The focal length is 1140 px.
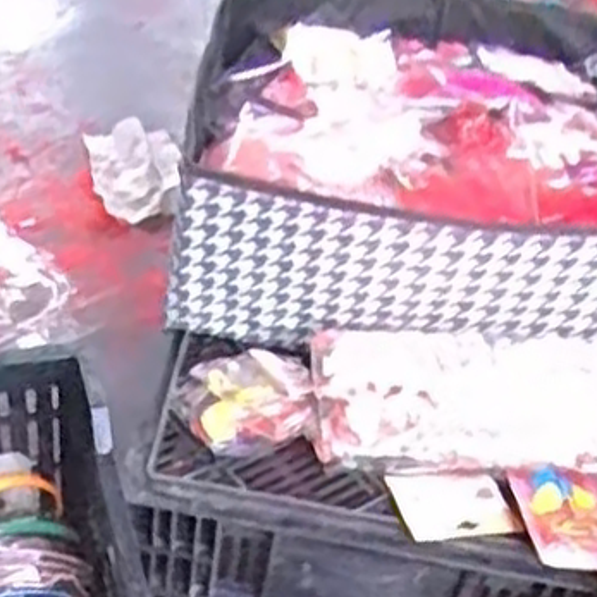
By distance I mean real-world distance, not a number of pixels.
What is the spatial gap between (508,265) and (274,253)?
0.559ft

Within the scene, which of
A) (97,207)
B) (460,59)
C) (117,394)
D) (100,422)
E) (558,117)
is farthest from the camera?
(97,207)

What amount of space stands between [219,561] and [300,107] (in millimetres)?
376

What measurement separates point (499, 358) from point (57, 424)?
345 mm

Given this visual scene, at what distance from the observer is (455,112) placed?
94.4 cm

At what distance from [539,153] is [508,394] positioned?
0.20 metres

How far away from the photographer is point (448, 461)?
844 millimetres

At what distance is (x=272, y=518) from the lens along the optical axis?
826 mm

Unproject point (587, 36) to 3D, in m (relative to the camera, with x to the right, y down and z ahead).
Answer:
(0.259, -0.235, 1.089)

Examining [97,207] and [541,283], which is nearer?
[541,283]

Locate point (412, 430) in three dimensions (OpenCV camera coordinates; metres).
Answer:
(0.081, 0.096, 0.825)

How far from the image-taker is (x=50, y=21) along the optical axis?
1884mm

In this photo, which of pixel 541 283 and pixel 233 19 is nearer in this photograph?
pixel 541 283

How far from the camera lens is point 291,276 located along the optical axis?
881mm

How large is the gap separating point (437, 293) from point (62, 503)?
35.1cm

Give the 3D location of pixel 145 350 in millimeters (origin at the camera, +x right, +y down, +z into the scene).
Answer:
(-166, 56, 1225)

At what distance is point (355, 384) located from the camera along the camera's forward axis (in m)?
0.82

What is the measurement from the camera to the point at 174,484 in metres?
0.84

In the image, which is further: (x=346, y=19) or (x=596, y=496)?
(x=346, y=19)

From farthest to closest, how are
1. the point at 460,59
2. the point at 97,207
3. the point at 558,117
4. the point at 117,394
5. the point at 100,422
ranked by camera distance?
1. the point at 97,207
2. the point at 117,394
3. the point at 460,59
4. the point at 558,117
5. the point at 100,422

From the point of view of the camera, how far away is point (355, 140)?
2.862 feet

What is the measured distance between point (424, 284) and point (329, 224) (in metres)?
0.09

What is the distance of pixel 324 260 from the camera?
0.86m
